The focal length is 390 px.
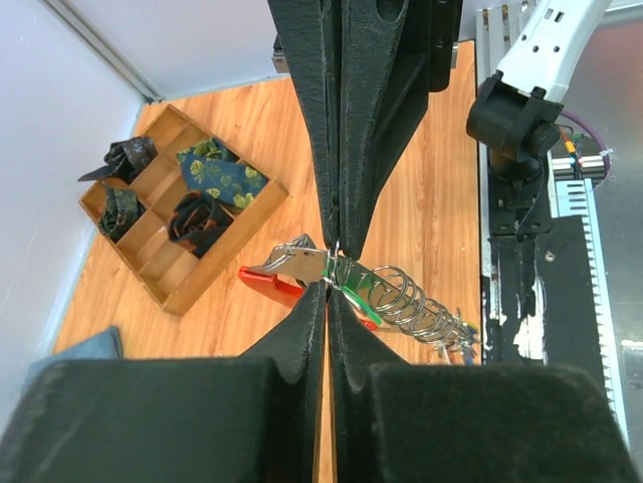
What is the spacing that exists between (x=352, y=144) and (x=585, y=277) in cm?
43.1

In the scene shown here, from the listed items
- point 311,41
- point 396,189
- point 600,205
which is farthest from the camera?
point 396,189

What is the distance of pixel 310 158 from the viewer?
2.142 ft

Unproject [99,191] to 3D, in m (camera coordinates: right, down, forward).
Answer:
(-0.439, -0.103, 0.749)

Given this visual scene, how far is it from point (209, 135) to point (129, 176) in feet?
0.576

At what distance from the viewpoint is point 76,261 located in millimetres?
748

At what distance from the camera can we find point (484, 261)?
49.1 centimetres

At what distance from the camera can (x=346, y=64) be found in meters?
0.118

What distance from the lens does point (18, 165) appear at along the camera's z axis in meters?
0.666

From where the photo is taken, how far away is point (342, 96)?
4.80 inches

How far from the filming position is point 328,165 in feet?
0.427

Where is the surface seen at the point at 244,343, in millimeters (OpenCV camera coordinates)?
(-118, 140, 559)

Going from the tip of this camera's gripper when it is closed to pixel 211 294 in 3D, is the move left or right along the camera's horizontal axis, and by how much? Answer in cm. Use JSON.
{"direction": "left", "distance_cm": 18.1}

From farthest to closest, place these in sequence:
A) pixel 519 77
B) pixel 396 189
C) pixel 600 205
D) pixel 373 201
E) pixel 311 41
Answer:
pixel 396 189 → pixel 600 205 → pixel 519 77 → pixel 373 201 → pixel 311 41

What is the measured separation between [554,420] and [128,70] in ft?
3.348

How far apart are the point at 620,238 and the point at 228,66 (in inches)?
29.78

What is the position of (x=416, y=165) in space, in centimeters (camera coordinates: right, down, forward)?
(13.1, -11.7, 57.8)

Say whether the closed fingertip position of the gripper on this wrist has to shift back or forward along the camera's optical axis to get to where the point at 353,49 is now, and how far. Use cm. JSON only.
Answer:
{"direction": "back", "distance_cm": 3.4}

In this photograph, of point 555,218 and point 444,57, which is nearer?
point 444,57

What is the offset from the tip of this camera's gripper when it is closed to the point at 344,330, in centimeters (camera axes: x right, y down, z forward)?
(0.5, 0.3, -5.1)

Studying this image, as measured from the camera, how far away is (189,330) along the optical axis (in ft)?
1.970

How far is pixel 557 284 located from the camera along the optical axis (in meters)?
0.448

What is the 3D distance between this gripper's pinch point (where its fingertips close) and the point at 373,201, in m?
0.039

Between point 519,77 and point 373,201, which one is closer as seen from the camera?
point 373,201

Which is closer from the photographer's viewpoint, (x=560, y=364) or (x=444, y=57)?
(x=444, y=57)

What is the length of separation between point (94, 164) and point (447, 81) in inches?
32.78
